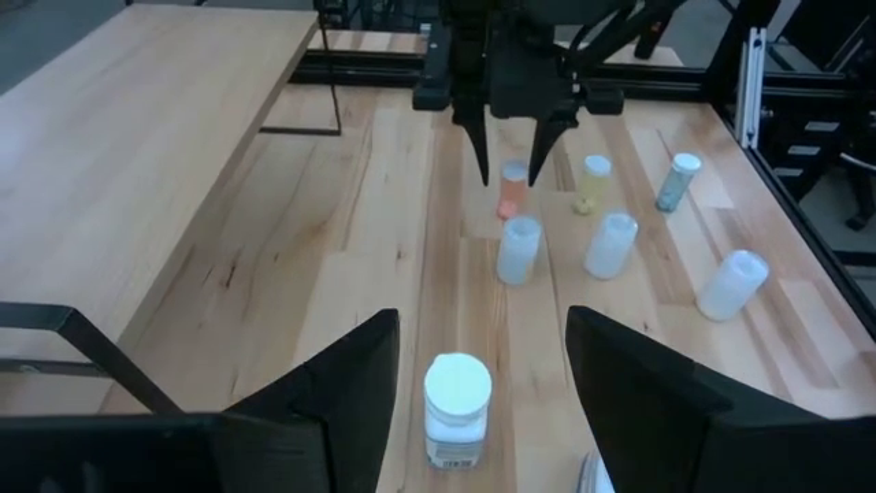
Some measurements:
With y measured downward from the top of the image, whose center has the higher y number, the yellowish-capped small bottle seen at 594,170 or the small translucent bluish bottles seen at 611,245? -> the small translucent bluish bottles
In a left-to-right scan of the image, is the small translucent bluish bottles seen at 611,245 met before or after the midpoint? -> after
